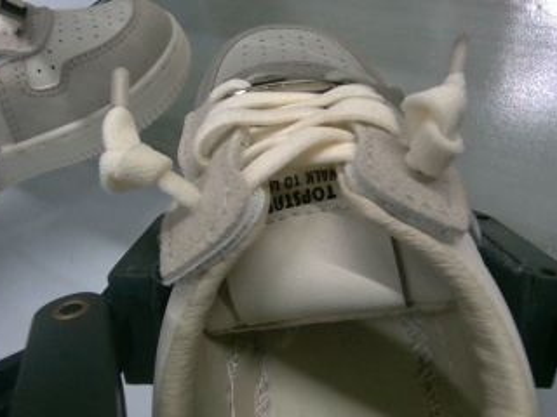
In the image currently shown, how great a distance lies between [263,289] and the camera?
0.222 feet

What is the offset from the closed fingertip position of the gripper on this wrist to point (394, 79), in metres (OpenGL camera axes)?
(0.064, 0.091, -0.132)

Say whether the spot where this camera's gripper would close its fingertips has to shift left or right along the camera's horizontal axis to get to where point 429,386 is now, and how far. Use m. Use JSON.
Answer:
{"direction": "right", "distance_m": 0.018}

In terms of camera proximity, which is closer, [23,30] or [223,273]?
[223,273]

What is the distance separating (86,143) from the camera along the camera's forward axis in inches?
6.54

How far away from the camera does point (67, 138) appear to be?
0.527 feet

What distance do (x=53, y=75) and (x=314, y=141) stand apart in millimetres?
130

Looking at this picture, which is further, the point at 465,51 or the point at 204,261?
the point at 465,51

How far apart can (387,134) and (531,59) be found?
0.232m

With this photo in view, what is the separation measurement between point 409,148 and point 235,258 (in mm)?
36

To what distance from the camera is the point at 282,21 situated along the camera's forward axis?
30.3 cm

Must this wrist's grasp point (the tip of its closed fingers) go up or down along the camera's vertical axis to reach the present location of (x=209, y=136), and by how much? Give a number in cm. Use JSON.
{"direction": "up", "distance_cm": 2.0}

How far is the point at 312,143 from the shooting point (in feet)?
0.222

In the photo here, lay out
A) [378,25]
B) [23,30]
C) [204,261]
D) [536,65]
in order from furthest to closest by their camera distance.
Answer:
[378,25] → [536,65] → [23,30] → [204,261]

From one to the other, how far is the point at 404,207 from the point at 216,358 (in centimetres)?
4.5

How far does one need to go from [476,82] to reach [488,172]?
72 mm

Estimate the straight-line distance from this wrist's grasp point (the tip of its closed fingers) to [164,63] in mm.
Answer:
111

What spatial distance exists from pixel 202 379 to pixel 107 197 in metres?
0.188

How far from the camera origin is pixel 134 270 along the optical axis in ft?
0.234

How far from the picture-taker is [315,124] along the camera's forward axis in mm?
71

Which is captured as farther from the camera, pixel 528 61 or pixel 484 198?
pixel 528 61

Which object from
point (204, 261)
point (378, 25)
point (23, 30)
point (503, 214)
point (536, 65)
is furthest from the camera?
point (378, 25)

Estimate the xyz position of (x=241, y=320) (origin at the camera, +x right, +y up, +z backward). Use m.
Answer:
(-0.007, -0.021, -0.069)

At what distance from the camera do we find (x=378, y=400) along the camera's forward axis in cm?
7.6

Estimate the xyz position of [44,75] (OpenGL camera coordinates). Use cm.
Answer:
(-9.0, 5.1, -14.7)

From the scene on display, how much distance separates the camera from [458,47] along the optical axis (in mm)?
244

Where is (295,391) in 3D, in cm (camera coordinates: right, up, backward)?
(0.3, -3.8, -7.8)
